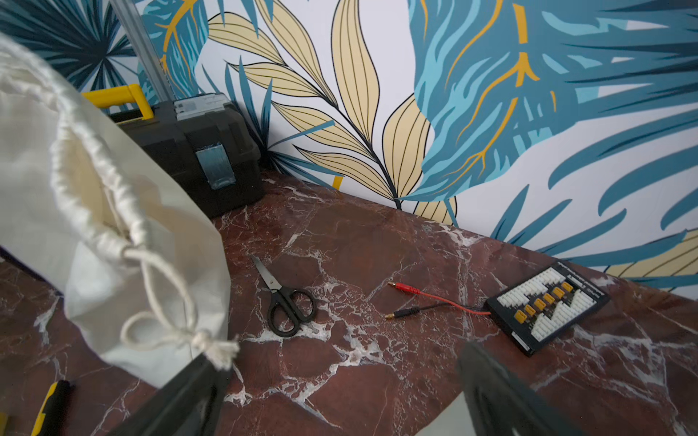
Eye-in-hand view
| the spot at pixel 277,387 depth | 283 millimeters. |
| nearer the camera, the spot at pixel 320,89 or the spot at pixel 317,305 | The spot at pixel 317,305. |
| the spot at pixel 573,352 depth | 289 millimeters. |
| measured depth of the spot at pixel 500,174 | 384 millimeters. |
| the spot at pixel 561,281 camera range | 338 millimeters. |
